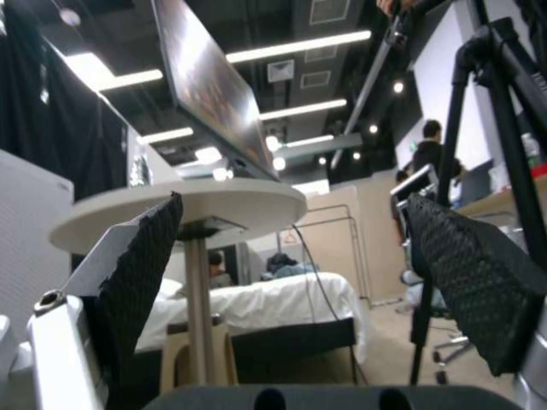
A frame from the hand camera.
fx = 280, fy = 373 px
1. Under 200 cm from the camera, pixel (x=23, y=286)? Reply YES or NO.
YES
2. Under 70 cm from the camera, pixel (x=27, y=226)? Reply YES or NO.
NO
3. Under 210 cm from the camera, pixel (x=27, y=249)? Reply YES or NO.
YES
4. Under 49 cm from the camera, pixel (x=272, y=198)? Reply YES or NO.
NO
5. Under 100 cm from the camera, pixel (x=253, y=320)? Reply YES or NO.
NO
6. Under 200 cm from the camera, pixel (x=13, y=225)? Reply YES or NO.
YES
